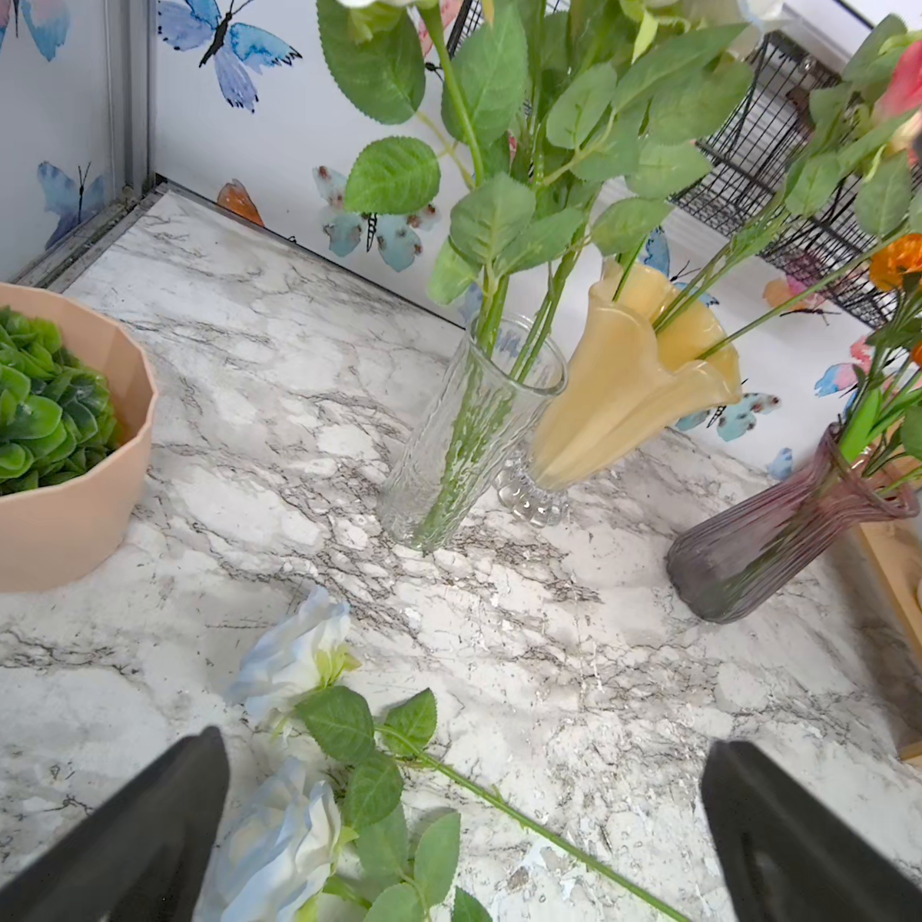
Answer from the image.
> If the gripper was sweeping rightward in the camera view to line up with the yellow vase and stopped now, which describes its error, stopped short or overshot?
stopped short
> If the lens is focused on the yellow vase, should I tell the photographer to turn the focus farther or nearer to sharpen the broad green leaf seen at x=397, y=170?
nearer
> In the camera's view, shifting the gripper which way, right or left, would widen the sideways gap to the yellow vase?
left
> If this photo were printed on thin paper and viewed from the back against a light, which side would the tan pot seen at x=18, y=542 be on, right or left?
right
